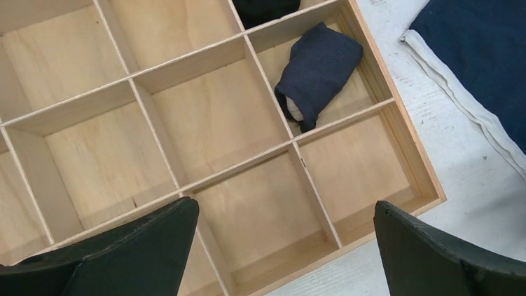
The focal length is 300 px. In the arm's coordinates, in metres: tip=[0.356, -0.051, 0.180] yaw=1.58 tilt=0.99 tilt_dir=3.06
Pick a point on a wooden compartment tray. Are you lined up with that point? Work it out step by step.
Wooden compartment tray: pixel (85, 168)
Where the gripper would land if lowered vertically: (270, 204)
Gap right in the picture ≈ -0.186 m
Gap up in the picture ≈ 0.034 m
Picture right, in the arm's axes = (cos(yaw), sin(yaw)) = (cos(1.58), sin(1.58)) = (-0.009, 1.000)
Picture up, in the arm's axes = (-sin(yaw), cos(yaw)) = (-1.000, -0.009)
Move = gap right × picture right + gap up × picture up = -0.186 × (-0.009, 1.000) + 0.034 × (-1.000, -0.009) = (-0.032, -0.186) m
Target = tip + move = (0.356, -0.051) + (-0.032, -0.186) = (0.324, -0.237) m
Distance to move = √((-0.032)² + (-0.186)²) = 0.189 m
Lined up (within 0.02 m)? 0.189 ≥ 0.02, so no
